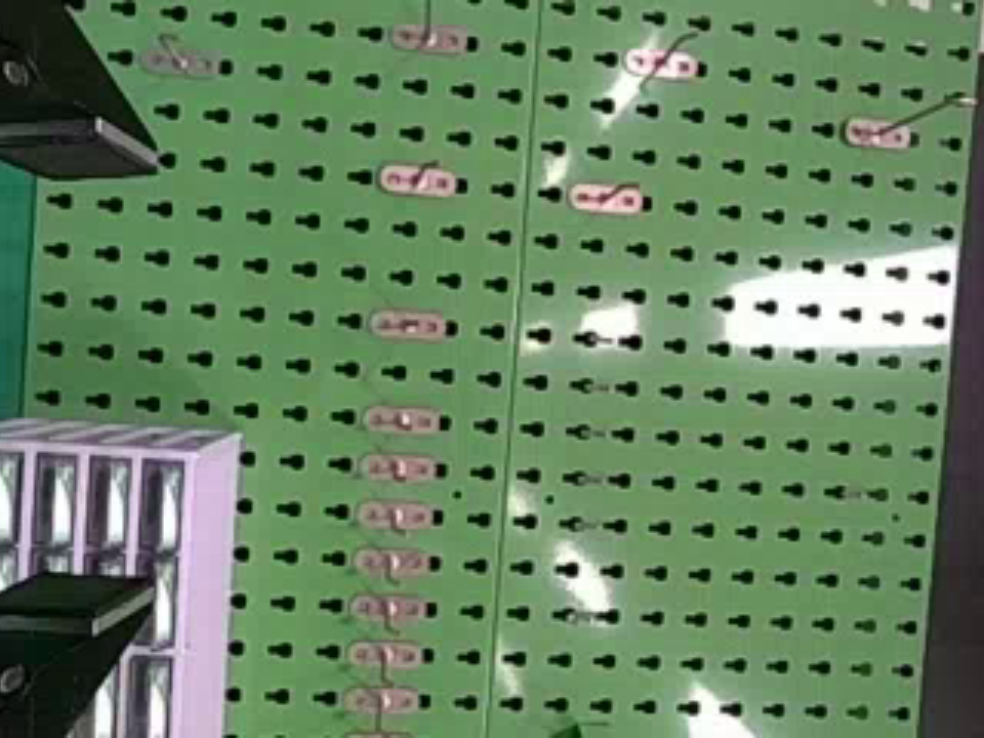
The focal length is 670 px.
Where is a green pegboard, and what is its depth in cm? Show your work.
Pixel: (684, 382)
Edges: (29, 369), (945, 369)
Apparent size = 945 − 29 = 916 px
Actual size ≈ 99.4 cm
Depth = focal length × actual size / apparent size = 670 × 99.4 / 916 = 72.7 cm
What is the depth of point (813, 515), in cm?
73.8
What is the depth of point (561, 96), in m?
0.71
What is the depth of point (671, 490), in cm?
72.7
